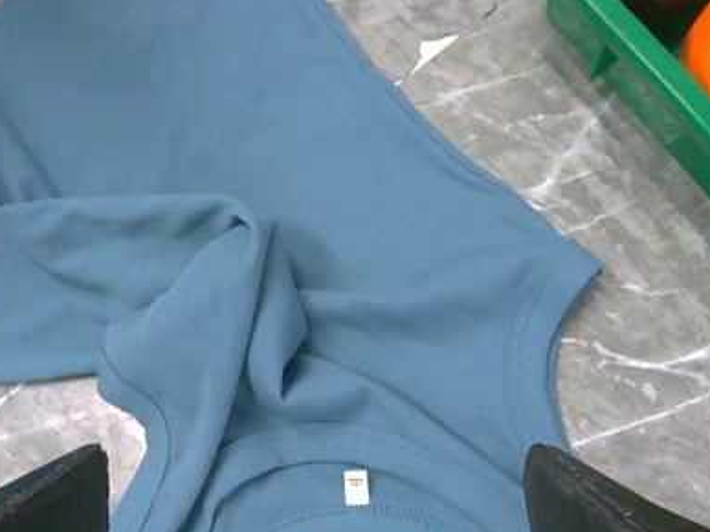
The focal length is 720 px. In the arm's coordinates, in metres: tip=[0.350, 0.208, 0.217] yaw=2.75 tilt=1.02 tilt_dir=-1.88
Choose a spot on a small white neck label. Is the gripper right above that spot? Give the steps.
Small white neck label: pixel (356, 494)
Where the gripper would land: (388, 469)
Error right in the image ≈ -0.016 m
Error up in the image ≈ -0.012 m
Image right, in the arm's axes = (cos(yaw), sin(yaw)) = (cos(2.75), sin(2.75)) = (-0.924, 0.382)
Image up, in the arm's axes = (-sin(yaw), cos(yaw)) = (-0.382, -0.924)
Move = error right * image right + error up * image up = -0.016 * (-0.924, 0.382) + (-0.012) * (-0.382, -0.924) = (0.019, 0.005) m
New position = tip + move = (0.350, 0.208) + (0.019, 0.005) = (0.369, 0.213) m
Distance to move = sqrt(0.019^2 + 0.005^2) = 0.01965 m
Lined up (within 0.02 m)? 0.01965 < 0.02, so yes
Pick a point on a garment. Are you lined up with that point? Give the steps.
Garment: pixel (182, 96)
Where the gripper would land: (388, 469)
Error right in the image ≈ -0.108 m
Error up in the image ≈ 0.197 m
Image right, in the arm's axes = (cos(yaw), sin(yaw)) = (cos(2.75), sin(2.75)) = (-0.924, 0.382)
Image up, in the arm's axes = (-sin(yaw), cos(yaw)) = (-0.382, -0.924)
Move = error right * image right + error up * image up = -0.108 * (-0.924, 0.382) + 0.197 * (-0.382, -0.924) = (0.025, -0.223) m
New position = tip + move = (0.350, 0.208) + (0.025, -0.223) = (0.375, -0.015) m
Distance to move = sqrt(0.025^2 + (-0.223)^2) = 0.224 m
Lined up (within 0.02 m)? 0.224 >= 0.02, so no
